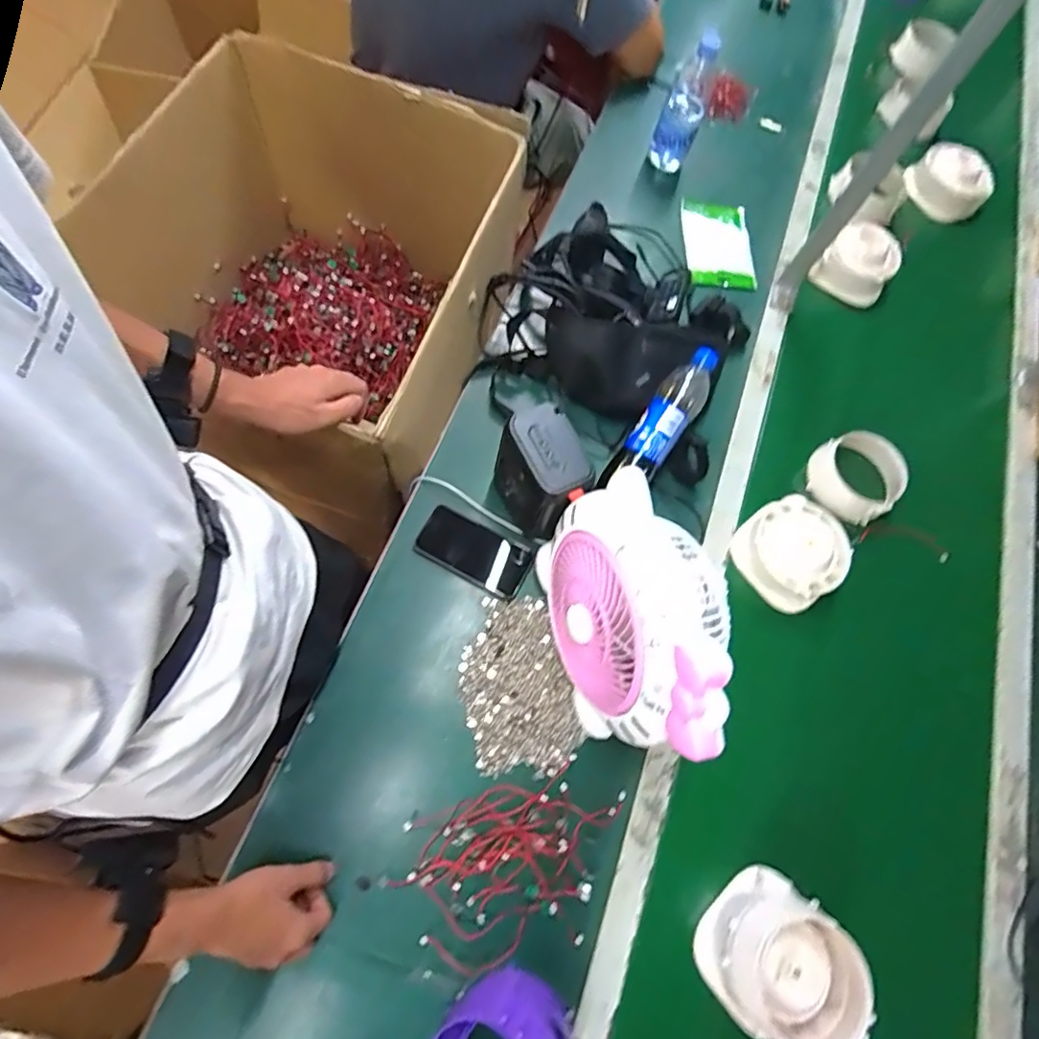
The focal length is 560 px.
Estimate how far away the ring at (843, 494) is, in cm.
84.5
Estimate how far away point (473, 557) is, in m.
0.748
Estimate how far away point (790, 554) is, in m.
0.758
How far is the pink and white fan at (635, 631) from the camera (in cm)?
61.2
